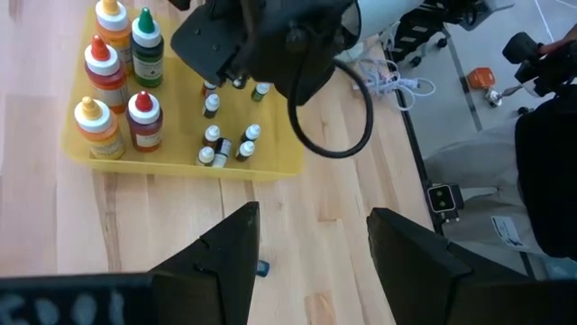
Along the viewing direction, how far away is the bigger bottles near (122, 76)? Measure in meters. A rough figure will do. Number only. 0.30
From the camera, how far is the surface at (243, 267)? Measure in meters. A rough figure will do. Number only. 0.08
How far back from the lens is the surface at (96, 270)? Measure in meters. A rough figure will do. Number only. 0.31
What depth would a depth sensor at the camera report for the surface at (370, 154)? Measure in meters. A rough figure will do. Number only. 0.50
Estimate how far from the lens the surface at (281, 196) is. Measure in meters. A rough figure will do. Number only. 0.42
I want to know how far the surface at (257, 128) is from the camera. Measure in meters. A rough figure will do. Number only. 0.38
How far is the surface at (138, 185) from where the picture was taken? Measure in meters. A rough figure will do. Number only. 0.34
